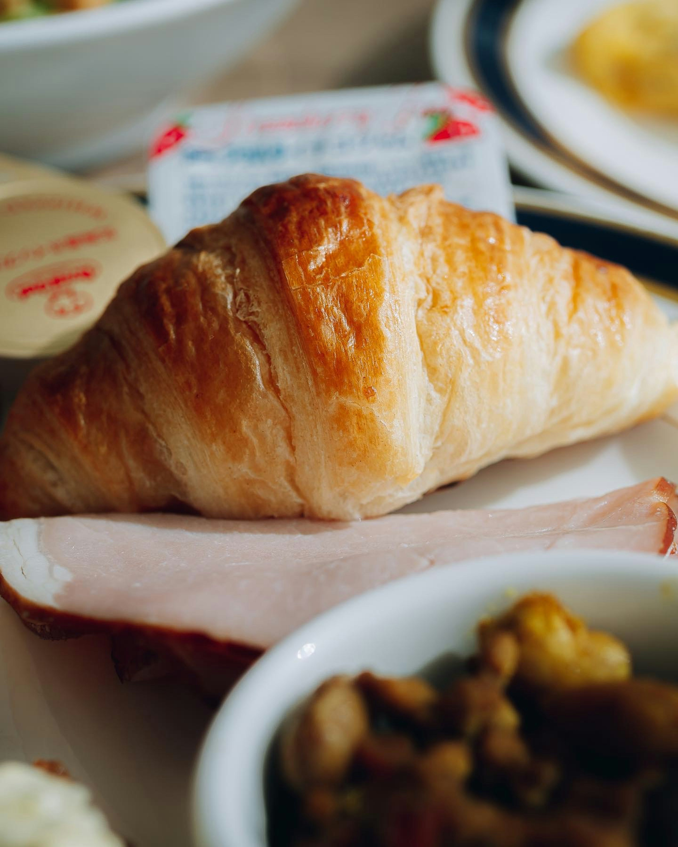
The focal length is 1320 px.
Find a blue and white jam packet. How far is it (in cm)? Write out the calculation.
Pixel: (329, 148)
Edges: (148, 166), (499, 138)
Apparent size = √((499 - 148)² + (166 - 138)²) = 352 px
Actual size ≈ 5.3 cm
Distance from the camera = focal length · actual size / apparent size = 1320 · 5.3 / 352 = 19.9 cm
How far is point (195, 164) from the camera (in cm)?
19.6
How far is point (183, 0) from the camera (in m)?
0.20
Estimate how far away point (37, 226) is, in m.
0.18
